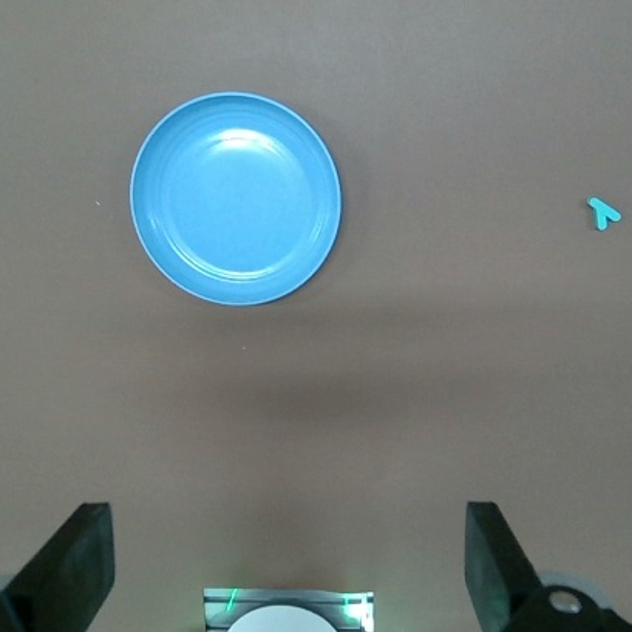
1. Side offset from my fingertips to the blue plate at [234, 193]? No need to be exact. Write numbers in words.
Eight centimetres to the left
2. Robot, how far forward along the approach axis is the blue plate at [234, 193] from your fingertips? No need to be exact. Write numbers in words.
Forty-two centimetres
